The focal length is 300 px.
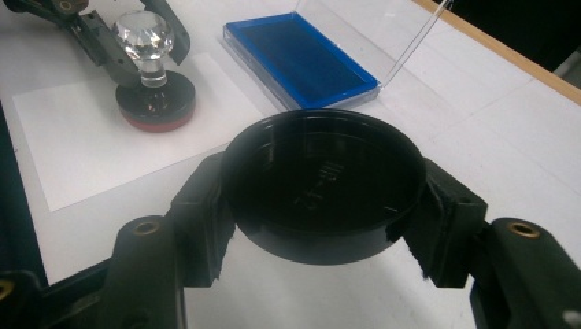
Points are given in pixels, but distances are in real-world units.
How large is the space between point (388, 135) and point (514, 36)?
1.79 metres

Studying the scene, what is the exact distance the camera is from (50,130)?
19.5 centimetres

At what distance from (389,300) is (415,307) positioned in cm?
1.5

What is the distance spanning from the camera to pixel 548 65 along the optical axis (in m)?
1.34

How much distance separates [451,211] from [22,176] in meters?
0.22

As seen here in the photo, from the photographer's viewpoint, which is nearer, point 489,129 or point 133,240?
point 133,240

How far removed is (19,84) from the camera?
21.5cm

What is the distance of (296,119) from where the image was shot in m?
0.12

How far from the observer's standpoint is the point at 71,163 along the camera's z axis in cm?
18.3

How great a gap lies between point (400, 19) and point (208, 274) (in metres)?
0.26

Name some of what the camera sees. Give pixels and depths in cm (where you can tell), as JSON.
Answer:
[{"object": "round black cap", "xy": [322, 178]}, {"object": "small paper sheet", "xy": [82, 137], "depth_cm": 19.6}]

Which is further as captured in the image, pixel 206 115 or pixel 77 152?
pixel 206 115

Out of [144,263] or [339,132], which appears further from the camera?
[339,132]

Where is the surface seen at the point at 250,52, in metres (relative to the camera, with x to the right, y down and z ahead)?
(-0.035, -0.098, 0.263)

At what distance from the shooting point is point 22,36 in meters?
0.25

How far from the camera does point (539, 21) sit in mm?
1326

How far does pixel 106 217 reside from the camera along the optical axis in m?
0.17

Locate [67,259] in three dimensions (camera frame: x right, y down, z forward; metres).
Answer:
(-0.112, 0.048, 0.149)
